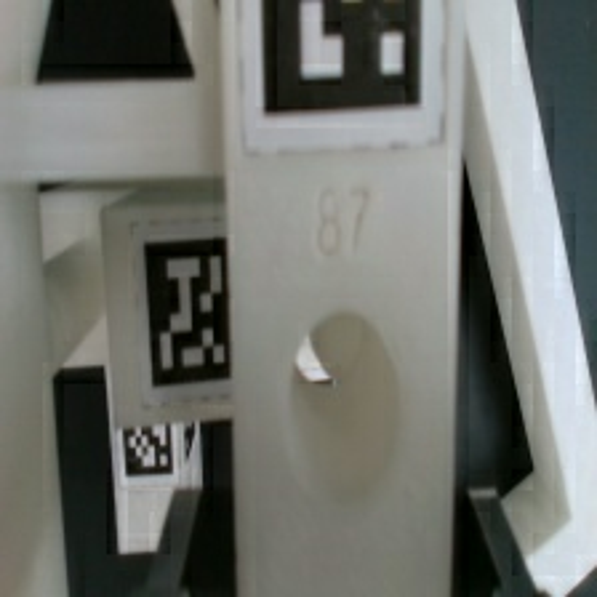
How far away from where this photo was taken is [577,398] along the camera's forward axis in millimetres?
187

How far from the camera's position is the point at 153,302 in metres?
0.100

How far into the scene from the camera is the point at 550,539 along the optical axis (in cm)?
19.5

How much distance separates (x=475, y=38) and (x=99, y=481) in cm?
20.5

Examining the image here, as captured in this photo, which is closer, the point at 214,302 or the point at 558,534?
the point at 214,302

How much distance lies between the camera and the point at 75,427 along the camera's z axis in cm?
20.6

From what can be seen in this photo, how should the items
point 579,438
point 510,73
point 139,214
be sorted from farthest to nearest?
point 579,438
point 510,73
point 139,214

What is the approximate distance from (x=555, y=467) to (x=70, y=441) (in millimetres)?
231

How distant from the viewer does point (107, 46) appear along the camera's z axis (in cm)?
18.7

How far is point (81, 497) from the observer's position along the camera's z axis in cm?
21.0

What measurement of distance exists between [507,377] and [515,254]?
0.053 meters

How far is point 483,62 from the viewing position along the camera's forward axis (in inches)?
6.59

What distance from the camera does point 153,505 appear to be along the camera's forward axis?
0.588ft

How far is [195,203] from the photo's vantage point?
9.9cm

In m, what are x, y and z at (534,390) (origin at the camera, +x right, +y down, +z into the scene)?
(0.108, 0.025, 0.196)

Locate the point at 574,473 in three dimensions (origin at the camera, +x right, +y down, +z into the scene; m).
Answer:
(0.123, 0.046, 0.191)

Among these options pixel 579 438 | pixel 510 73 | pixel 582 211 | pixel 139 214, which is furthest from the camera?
pixel 582 211

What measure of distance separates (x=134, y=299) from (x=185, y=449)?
0.086 meters

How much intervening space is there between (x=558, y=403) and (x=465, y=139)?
78 millimetres

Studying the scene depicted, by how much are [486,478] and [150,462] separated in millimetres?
167

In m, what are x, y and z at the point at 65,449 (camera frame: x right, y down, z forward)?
(-0.116, 0.043, 0.207)

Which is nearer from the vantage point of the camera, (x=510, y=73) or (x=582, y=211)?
(x=510, y=73)
